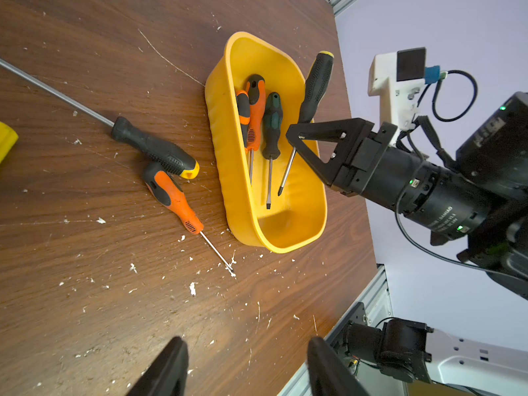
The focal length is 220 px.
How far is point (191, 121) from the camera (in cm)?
27.5
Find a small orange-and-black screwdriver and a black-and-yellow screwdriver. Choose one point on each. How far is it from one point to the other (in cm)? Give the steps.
Small orange-and-black screwdriver: at (162, 184), depth ≈ 21.9 cm
Black-and-yellow screwdriver: at (164, 151), depth ≈ 22.4 cm
Difference across the image ≈ 3.2 cm
Depth difference = 22.4 - 21.9 = 0.5 cm
Straight-line distance = √(difference across the image² + depth difference²) = √(3.2² + 0.5²) = 3.2 cm
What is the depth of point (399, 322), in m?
0.406
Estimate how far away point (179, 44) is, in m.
0.274
